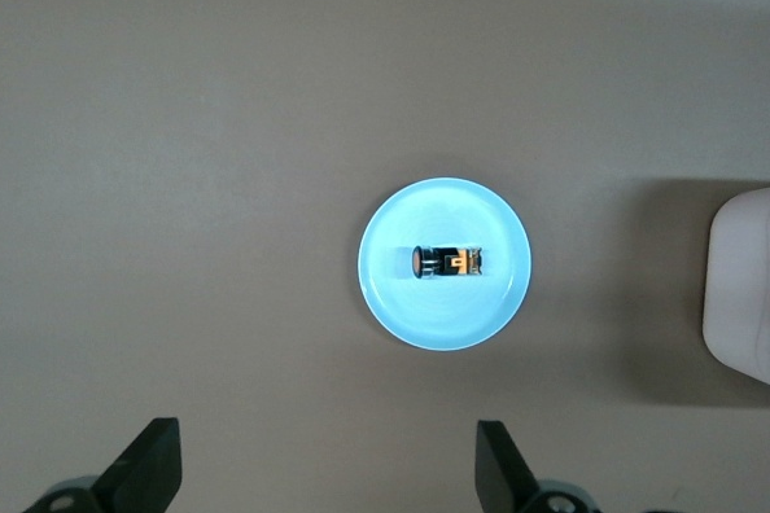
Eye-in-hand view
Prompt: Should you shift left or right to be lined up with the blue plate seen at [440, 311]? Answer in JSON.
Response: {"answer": "right"}

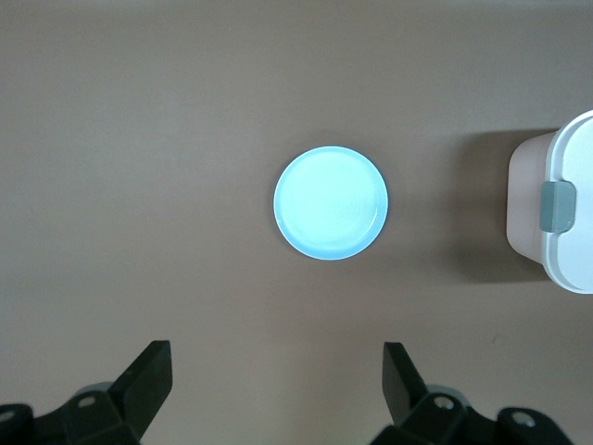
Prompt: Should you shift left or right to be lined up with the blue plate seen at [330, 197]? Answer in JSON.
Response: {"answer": "right"}

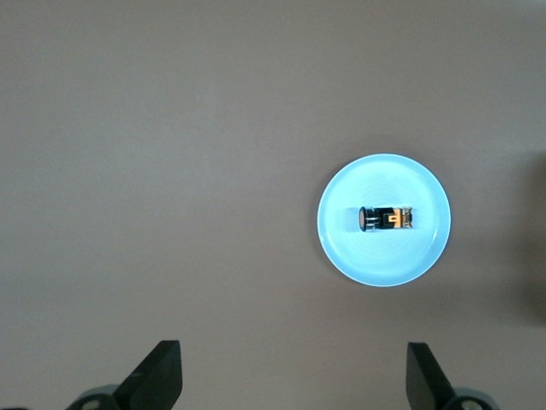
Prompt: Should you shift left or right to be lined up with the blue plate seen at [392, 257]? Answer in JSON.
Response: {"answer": "right"}

